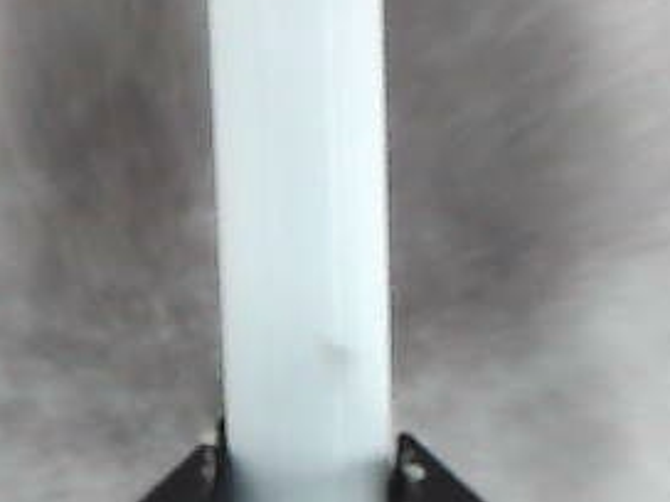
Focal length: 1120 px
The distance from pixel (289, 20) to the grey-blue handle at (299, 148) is 1.3 centimeters.
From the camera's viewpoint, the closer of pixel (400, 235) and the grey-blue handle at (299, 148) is the grey-blue handle at (299, 148).
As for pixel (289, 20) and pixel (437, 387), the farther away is pixel (437, 387).
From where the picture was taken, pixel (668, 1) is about 14.8 centimeters away.
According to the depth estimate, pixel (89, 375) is 14.9 centimeters from the camera.
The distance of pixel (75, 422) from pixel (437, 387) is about 4.9 centimeters.
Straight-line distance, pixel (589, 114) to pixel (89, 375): 7.5 centimeters.
